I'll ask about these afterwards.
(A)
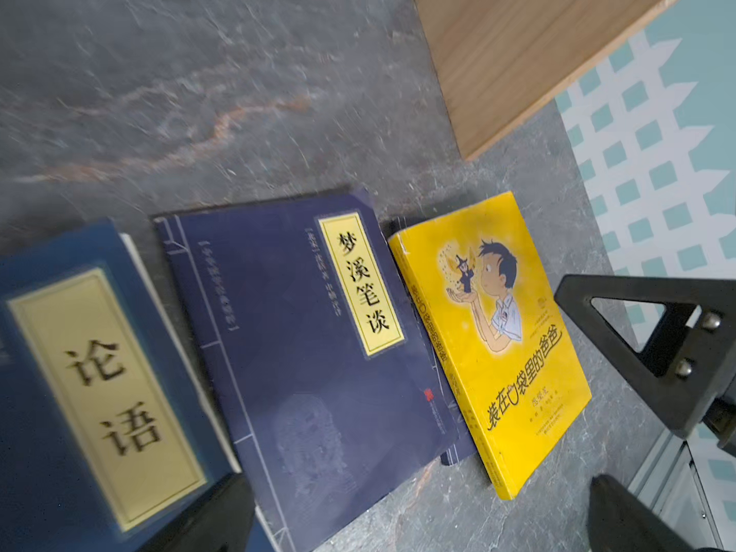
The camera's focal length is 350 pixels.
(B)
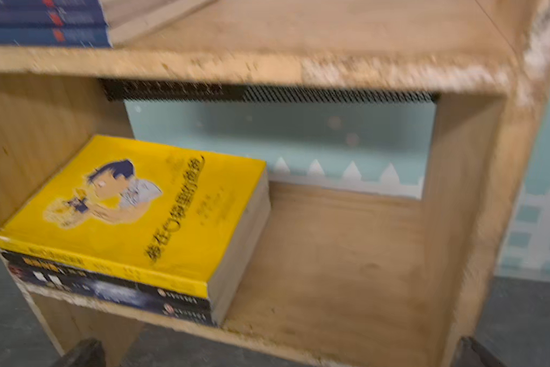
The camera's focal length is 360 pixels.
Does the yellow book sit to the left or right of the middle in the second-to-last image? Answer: right
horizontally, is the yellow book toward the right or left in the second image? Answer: left
